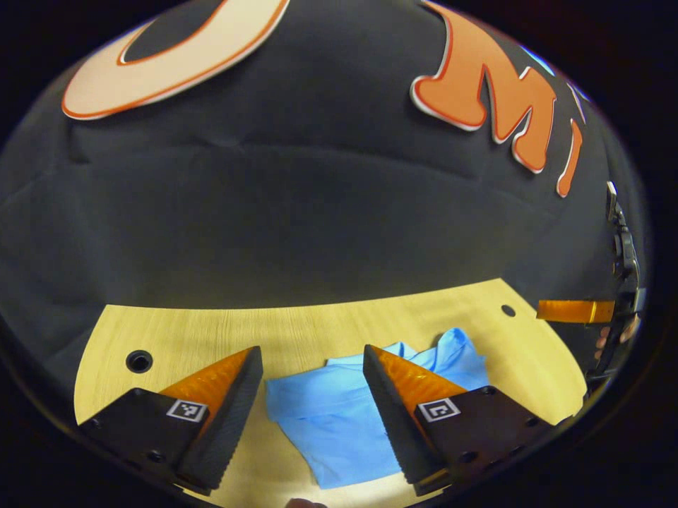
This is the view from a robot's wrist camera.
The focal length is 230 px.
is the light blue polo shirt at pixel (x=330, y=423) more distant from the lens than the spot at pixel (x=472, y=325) no
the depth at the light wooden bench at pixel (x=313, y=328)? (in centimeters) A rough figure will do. The light wooden bench at pixel (x=313, y=328) sits about 37 centimeters away.
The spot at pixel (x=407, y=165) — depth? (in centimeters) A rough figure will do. The spot at pixel (x=407, y=165) sits about 24 centimeters away.
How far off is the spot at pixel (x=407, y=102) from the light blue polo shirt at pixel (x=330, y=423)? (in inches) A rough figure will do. Approximately 17 inches.
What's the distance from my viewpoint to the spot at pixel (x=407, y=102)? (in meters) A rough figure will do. Close to 0.18 meters.
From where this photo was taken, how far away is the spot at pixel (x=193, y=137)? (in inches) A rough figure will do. I'd say 6 inches.
